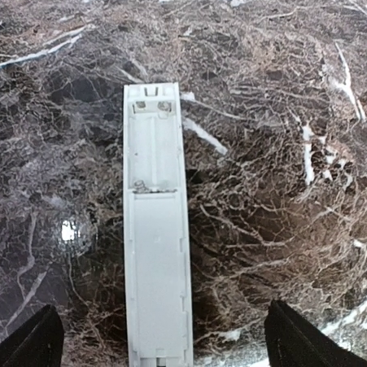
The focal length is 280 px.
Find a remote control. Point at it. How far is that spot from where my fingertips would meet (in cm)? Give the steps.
Where the fingertips would meet: at (164, 320), depth ≈ 9.2 cm
Remote control: at (158, 246), depth ≈ 12.0 cm
Forward = object depth - fingertip depth = 12.0 - 9.2 = 2.8 cm
Right of the fingertips ≈ -0.3 cm
Down from the fingertips ≈ -2.2 cm
Total distance = sqrt(forward^2 + right^2 + down^2) = sqrt(2.8^2 + (-0.3)^2 + (-2.2)^2) = 3.6 cm
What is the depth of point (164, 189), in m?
0.127
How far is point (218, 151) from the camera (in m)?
0.155
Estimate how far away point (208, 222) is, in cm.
14.5
